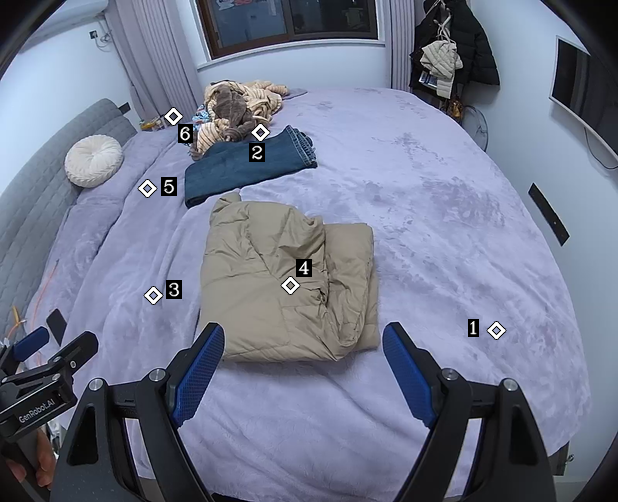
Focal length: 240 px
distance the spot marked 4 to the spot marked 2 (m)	0.848
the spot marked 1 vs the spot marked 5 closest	spot marked 1
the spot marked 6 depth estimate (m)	1.642
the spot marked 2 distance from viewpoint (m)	0.922
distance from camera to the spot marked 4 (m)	0.355
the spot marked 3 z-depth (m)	0.482
